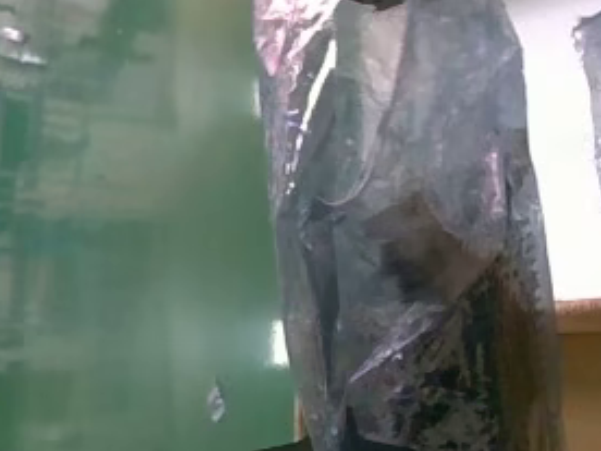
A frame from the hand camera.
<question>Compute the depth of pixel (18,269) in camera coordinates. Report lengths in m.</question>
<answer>4.44m</answer>
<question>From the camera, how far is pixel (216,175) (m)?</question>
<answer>2.72m</answer>
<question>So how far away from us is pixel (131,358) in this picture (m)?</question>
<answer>3.11m</answer>
